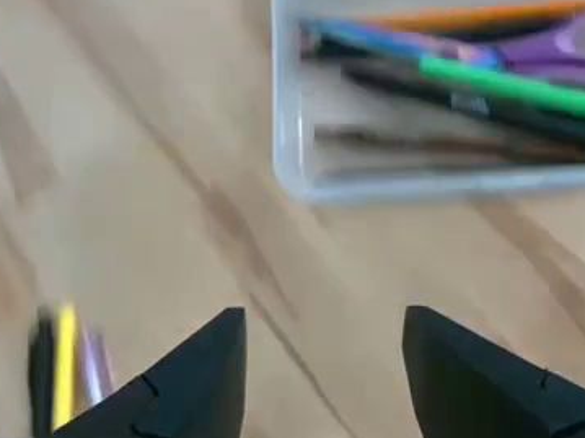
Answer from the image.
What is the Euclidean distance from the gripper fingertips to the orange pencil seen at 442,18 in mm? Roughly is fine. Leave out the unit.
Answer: 248
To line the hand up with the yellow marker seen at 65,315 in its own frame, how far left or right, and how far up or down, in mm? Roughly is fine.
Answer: left 135, down 84
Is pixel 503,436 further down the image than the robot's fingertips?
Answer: yes
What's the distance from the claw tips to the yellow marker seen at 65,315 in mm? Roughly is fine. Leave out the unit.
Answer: 232
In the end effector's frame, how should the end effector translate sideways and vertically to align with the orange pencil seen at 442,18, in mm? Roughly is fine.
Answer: right 75, up 72
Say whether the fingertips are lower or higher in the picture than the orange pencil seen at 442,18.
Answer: lower
